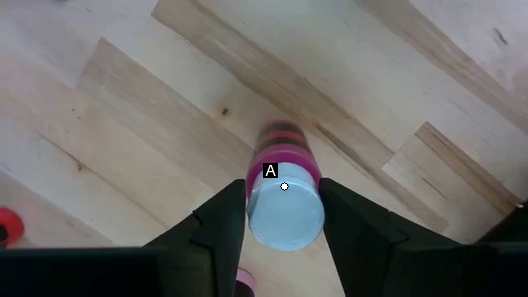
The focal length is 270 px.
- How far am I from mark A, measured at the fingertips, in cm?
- 2.1 centimetres
